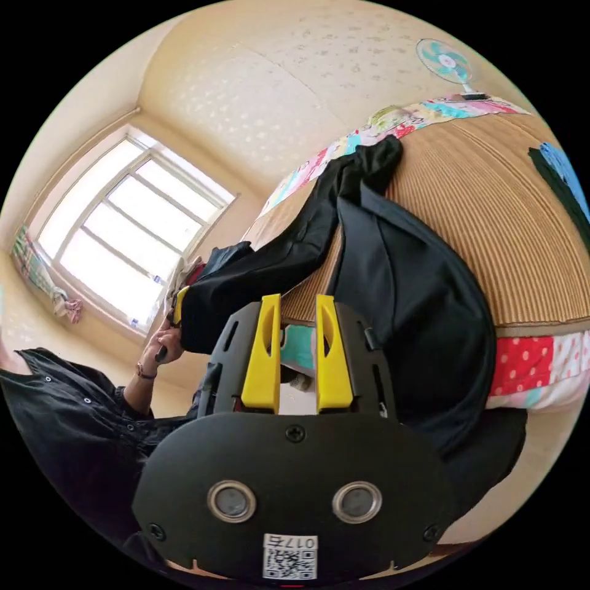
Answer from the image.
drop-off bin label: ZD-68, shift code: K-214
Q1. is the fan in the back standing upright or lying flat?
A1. the fan is standing upright.

Q2. Looking at this photo, what's the depth of pixel 204,207 (feet)? Return JSON.
A2. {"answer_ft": 6.4}

Q3. What is the distance between pixel 173,372 and pixel 142,262, measured point to point (feet)? Return JSON.
A3. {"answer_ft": 4.2}

Q4. Estimate the camera's range to pixel 227,254. Use feet. Return JSON.
A4. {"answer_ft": 2.7}

Q5. Next: pixel 167,203 or the black long pants @ 418,295, which is closer to the camera? Return JSON.
A5. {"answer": "black long pants @ 418,295"}

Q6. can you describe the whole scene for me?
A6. it's a bedroom-like room with pale patterned walls and a bright window on the left. a black garment is stretched out over a bed with a striped brown mat, and a person in dark clothes is at the left with a hand near part of it. a gripper with a qr code label is in the foreground.

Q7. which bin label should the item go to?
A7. it should go to the bin labelled ZD-68.

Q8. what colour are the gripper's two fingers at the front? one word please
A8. yellow

